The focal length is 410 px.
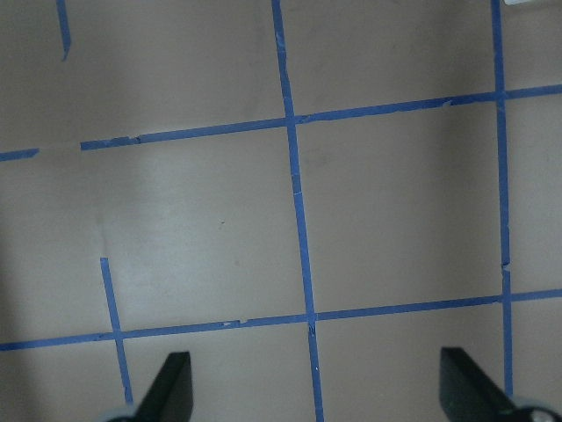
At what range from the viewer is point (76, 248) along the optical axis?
0.50 metres

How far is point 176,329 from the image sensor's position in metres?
0.52

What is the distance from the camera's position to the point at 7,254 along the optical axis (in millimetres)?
508

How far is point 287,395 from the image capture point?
524 mm

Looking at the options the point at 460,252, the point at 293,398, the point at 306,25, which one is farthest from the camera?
the point at 293,398

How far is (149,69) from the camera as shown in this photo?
0.47 metres

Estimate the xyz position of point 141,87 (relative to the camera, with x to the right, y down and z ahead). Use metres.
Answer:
(-0.163, -0.142, 0.471)

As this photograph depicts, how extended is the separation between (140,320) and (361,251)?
290 millimetres

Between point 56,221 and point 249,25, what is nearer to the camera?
point 249,25

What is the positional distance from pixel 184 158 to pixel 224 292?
0.556 ft

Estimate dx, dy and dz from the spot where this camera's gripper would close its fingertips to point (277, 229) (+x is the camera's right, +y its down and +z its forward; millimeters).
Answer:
(-18, -36, 331)

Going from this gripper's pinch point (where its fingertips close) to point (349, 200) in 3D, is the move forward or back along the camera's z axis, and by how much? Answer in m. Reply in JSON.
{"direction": "forward", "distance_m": 0.323}

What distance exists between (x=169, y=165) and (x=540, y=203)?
0.44 m

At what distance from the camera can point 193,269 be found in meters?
0.50

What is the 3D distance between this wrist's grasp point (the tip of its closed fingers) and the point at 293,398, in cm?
40.9

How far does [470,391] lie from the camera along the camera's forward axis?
0.12 metres

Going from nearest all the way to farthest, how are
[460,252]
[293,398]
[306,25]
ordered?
[306,25] → [460,252] → [293,398]

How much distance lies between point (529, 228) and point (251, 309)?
346 millimetres

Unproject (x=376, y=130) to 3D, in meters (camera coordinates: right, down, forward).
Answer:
(0.107, -0.092, 0.469)

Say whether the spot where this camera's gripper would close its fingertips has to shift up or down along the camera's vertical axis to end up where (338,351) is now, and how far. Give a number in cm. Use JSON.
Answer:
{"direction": "down", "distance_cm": 11.8}

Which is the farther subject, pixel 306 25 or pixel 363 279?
pixel 363 279

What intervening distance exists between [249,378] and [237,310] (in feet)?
0.30

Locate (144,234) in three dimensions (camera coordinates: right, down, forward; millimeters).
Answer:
(-169, 28, 498)

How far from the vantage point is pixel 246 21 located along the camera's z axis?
456 millimetres

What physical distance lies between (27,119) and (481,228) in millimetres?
552

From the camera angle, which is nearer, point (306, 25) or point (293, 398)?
point (306, 25)

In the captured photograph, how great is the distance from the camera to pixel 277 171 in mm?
481
